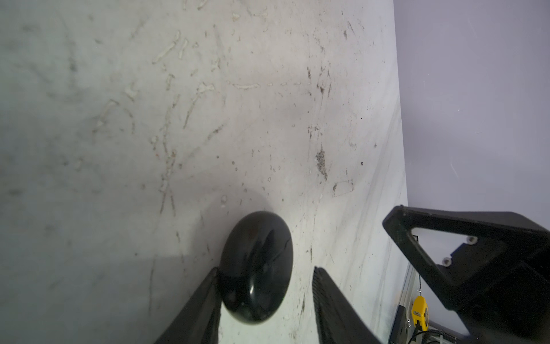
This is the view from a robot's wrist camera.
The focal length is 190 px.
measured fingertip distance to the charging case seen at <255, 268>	15 millimetres
